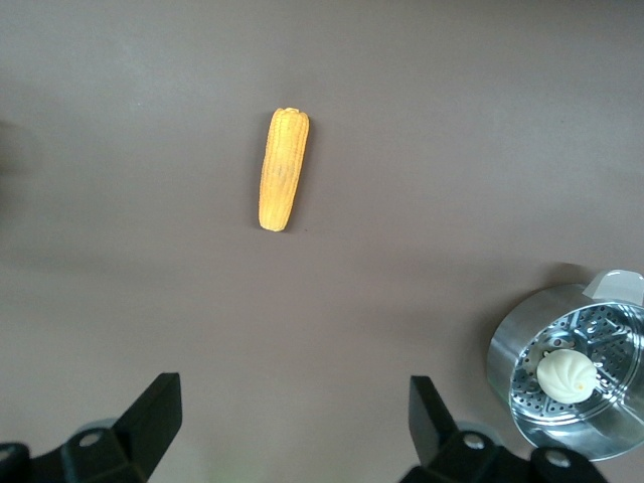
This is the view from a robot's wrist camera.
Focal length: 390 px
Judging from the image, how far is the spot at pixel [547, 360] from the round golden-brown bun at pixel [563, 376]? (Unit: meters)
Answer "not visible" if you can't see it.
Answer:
not visible
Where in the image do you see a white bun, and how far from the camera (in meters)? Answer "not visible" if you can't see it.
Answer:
[568, 375], 0.542 meters
